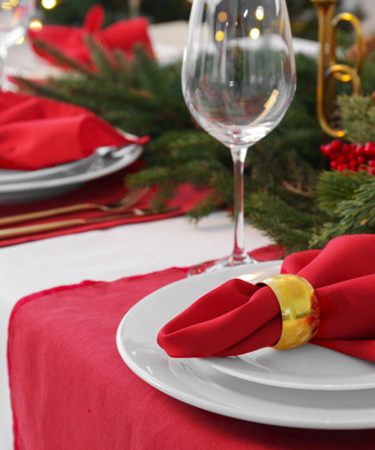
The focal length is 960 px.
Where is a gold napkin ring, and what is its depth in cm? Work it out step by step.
Location: (295, 309)
Edge pixels: (287, 274), (302, 345)
Size in pixels = sqrt((302 - 287)^2 + (345 - 274)^2) = 73 px
Real size ≈ 4.4 cm
Distance = focal length * real size / size in pixels = 960 * 4.4 / 73 = 57.9 cm
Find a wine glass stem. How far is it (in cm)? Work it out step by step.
Location: (238, 204)
Edge pixels: (238, 147), (239, 262)
Size in pixels = sqrt((239 - 238)^2 + (262 - 147)^2) = 115 px
Real size ≈ 9.1 cm
Distance = focal length * real size / size in pixels = 960 * 9.1 / 115 = 76.0 cm
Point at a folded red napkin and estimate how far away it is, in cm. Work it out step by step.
Location: (94, 29)
Edge pixels: (31, 41), (147, 34)
Size in pixels = sqrt((147 - 31)^2 + (41 - 34)^2) = 116 px
Real size ≈ 20.8 cm
Distance = focal length * real size / size in pixels = 960 * 20.8 / 116 = 172.1 cm
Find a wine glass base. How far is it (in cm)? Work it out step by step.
Location: (220, 265)
Edge pixels: (187, 272), (256, 260)
Size in pixels = sqrt((256 - 187)^2 + (272 - 260)^2) = 70 px
Real size ≈ 5.7 cm
Distance = focal length * real size / size in pixels = 960 * 5.7 / 70 = 78.2 cm
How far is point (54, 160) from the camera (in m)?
0.975
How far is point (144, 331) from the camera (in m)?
0.619
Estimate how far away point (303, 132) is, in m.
0.978
